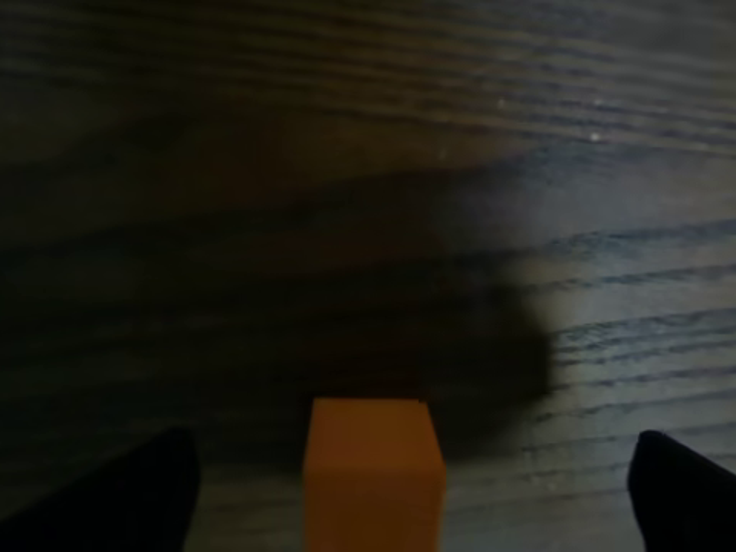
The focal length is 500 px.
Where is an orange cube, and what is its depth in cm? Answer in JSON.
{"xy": [373, 469], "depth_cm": 8.3}
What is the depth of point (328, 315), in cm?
10.7
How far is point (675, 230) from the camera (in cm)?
11.1
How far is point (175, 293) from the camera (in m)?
0.103
